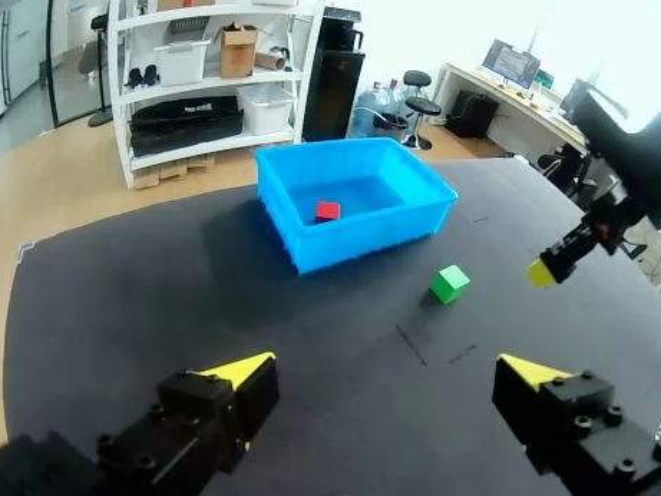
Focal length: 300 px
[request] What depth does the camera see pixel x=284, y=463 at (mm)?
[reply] 197mm, roughly.
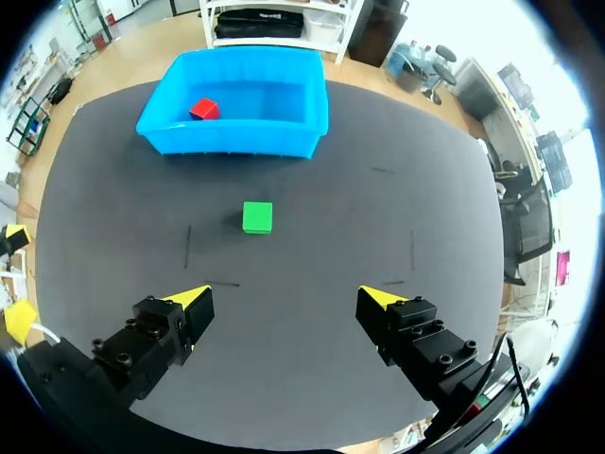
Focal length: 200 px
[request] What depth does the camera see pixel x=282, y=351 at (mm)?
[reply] 202mm, roughly.
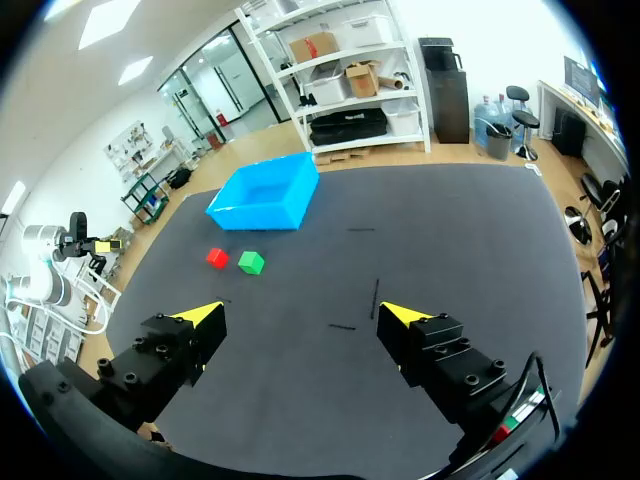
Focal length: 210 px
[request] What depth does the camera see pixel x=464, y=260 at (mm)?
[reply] 236mm, roughly.
